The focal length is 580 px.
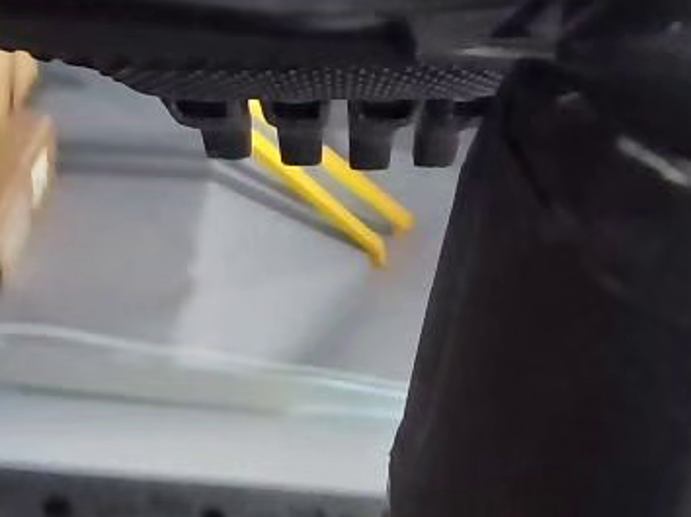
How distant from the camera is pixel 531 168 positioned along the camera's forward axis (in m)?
0.055

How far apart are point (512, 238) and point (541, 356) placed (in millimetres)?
11

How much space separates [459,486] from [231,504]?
7.89 inches

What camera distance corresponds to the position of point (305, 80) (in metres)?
0.069

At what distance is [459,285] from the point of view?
2.59 inches

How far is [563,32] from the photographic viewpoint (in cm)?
5.3

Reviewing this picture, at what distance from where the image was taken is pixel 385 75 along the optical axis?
6.5 centimetres

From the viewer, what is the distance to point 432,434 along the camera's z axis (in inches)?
2.71

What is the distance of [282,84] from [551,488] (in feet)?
0.177

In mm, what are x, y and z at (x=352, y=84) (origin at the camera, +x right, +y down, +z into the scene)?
(1, -21, 70)

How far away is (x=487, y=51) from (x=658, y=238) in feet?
0.081

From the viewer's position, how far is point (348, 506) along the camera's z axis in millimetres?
258

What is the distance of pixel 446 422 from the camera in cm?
6.7

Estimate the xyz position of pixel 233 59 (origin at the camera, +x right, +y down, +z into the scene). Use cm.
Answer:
(-1.2, -2.2, 6.2)

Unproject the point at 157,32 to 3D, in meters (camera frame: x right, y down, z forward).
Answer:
(-0.019, -0.022, 0.056)

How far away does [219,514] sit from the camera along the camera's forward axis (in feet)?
0.787

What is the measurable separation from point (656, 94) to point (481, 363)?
0.031 metres
